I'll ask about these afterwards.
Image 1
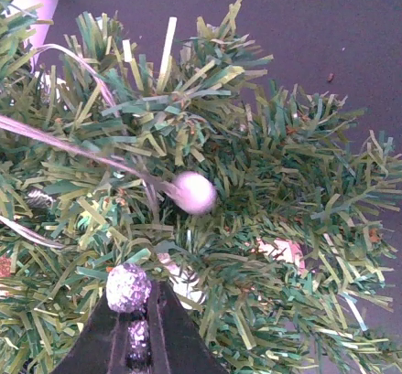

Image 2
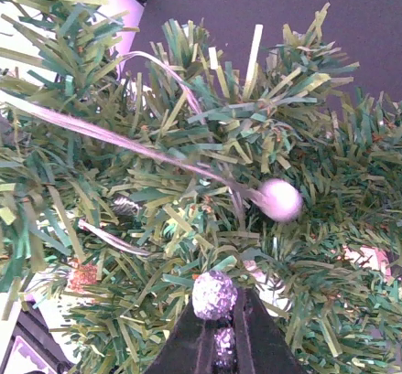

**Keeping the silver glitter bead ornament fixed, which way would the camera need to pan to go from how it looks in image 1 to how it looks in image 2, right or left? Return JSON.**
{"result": "left"}

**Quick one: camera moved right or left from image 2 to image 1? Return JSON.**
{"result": "right"}

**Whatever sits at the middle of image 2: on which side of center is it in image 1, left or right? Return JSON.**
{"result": "left"}

